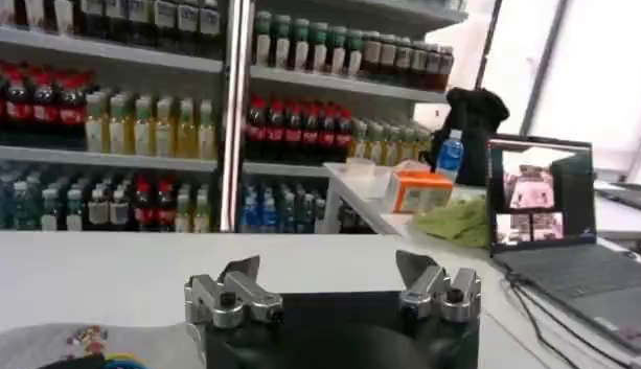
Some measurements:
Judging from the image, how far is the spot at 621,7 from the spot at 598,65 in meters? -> 0.36 m
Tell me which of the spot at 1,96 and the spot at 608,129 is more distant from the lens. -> the spot at 608,129
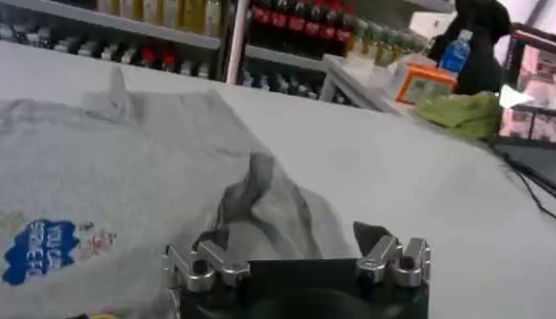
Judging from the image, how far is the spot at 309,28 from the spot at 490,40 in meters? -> 0.72 m
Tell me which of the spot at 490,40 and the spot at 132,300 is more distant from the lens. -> the spot at 490,40
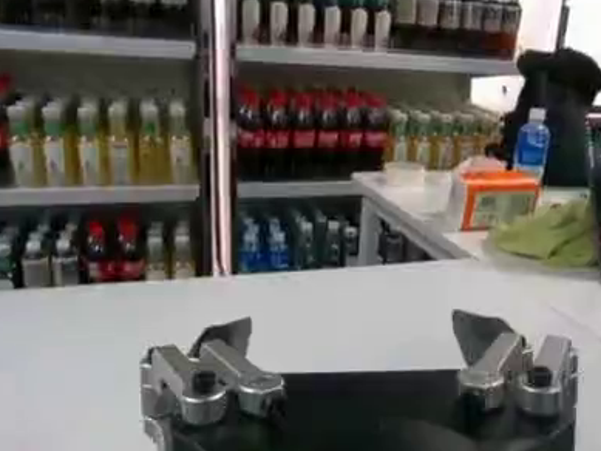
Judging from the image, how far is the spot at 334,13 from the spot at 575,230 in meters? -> 0.90 m
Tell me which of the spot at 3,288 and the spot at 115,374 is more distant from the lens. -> the spot at 3,288
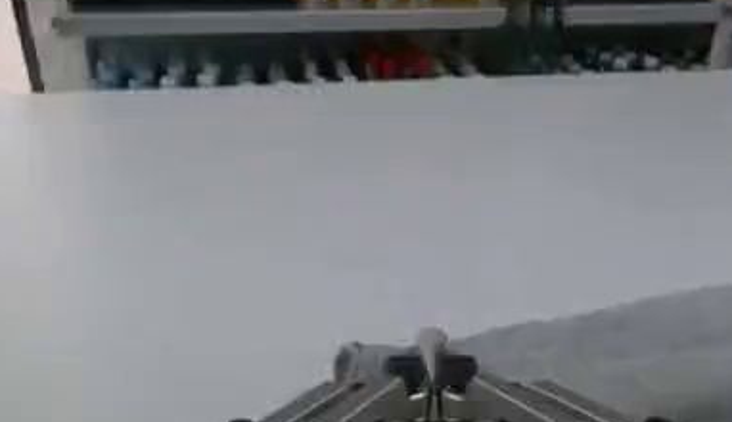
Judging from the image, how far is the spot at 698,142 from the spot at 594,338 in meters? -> 0.28 m
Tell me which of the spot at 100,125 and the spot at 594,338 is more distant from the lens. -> the spot at 100,125
